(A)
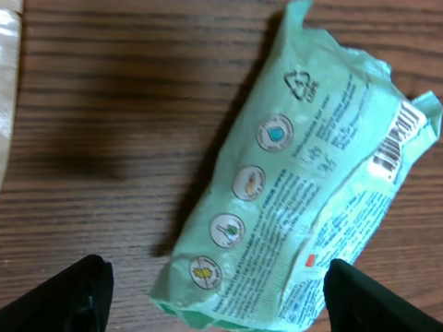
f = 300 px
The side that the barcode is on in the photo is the right.
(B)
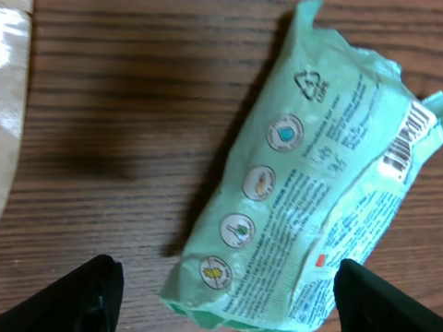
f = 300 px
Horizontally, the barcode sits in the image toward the right.
